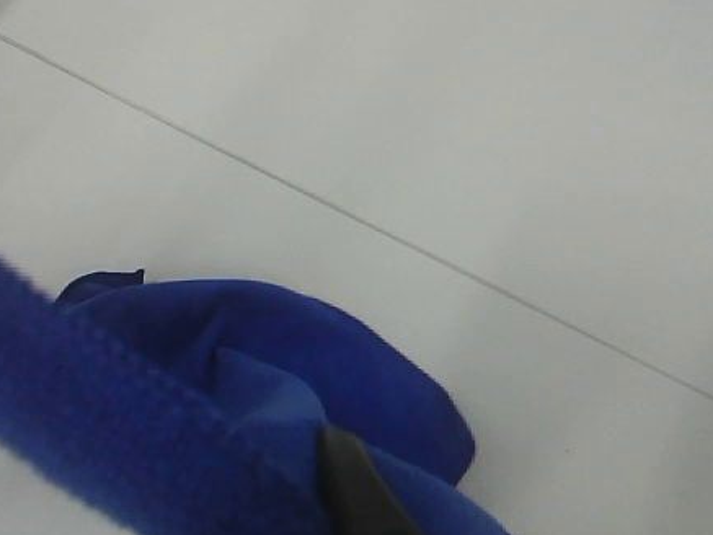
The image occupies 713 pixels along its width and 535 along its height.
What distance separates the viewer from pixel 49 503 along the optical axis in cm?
50.8

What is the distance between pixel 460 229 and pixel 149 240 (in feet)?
0.759

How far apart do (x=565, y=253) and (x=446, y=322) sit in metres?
0.106

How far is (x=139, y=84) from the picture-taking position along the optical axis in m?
0.653

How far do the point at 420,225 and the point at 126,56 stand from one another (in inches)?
11.01

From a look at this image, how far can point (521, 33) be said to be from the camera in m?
0.702

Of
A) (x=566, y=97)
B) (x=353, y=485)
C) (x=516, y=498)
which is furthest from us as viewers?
(x=566, y=97)

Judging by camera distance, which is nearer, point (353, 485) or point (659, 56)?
point (353, 485)

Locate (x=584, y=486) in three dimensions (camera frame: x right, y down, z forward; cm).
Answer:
(14.8, 14.3, 54.4)

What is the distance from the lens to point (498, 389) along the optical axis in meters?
0.567

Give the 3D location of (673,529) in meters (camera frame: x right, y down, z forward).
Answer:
(0.201, 0.167, 0.536)

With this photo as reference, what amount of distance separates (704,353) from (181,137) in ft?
1.355

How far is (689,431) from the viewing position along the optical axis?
566 millimetres

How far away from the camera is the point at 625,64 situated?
2.270ft

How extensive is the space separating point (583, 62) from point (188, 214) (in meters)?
0.347

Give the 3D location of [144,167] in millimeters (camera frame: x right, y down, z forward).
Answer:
(-163, -77, 621)

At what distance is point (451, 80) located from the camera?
67.5 centimetres

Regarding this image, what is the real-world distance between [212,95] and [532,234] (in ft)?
0.896

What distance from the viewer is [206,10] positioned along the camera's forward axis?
2.264ft

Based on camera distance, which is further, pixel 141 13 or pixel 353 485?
pixel 141 13

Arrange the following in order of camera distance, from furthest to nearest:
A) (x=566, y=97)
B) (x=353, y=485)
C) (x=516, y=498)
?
(x=566, y=97) → (x=516, y=498) → (x=353, y=485)

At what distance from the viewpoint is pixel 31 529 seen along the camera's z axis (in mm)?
500
